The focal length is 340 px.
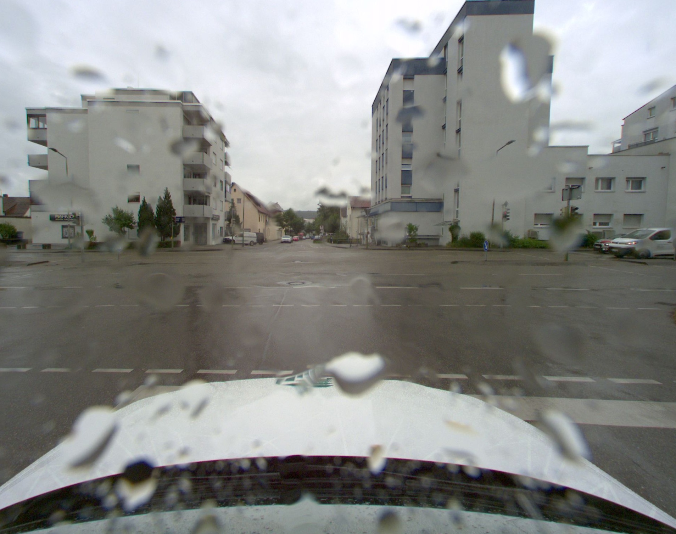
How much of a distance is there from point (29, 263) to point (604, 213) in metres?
45.7

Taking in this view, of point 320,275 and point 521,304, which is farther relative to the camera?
point 320,275

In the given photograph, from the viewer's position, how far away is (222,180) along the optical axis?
1747 inches

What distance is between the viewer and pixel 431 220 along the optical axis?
3807 centimetres

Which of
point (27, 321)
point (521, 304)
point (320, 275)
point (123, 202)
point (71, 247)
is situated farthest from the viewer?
point (123, 202)

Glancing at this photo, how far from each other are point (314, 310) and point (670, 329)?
688cm

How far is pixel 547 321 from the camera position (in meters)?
7.67

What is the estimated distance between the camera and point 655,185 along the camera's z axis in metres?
34.1

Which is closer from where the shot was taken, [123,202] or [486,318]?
[486,318]

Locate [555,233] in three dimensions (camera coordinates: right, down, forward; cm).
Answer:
(1968, -315, 3395)

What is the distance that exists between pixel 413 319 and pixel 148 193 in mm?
33972

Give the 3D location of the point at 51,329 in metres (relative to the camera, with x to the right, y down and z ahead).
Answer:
(-5.69, 1.23, 6.29)

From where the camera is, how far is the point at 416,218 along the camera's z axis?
3792cm

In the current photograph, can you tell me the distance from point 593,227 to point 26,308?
40.9 meters

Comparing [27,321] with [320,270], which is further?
[320,270]

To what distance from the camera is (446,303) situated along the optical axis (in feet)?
31.3

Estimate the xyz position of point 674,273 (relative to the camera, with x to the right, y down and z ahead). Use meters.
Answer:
(14.54, 0.20, 16.91)

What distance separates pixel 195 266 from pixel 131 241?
19986 millimetres

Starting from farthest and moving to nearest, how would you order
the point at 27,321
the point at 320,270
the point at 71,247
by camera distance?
the point at 71,247 → the point at 320,270 → the point at 27,321

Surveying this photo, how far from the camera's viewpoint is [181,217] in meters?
33.5

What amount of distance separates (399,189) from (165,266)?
26264mm

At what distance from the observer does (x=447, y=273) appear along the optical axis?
1621 cm

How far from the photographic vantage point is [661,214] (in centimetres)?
3444
